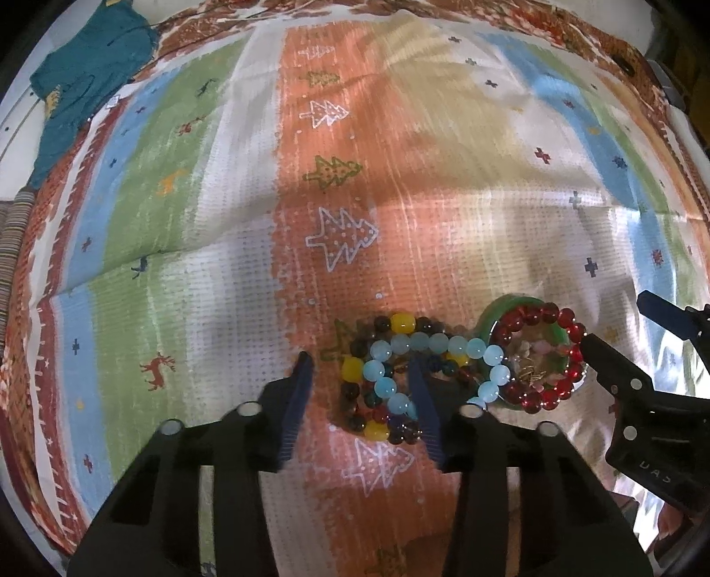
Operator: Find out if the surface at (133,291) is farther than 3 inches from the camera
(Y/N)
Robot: Y
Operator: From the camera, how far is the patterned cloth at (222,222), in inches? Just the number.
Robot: 6.7
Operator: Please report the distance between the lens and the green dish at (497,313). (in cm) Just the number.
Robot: 15.5
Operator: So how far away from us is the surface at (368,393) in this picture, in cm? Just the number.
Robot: 14.1
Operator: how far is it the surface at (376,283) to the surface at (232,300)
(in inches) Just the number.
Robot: 3.5
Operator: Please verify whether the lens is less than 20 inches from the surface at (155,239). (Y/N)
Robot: Y
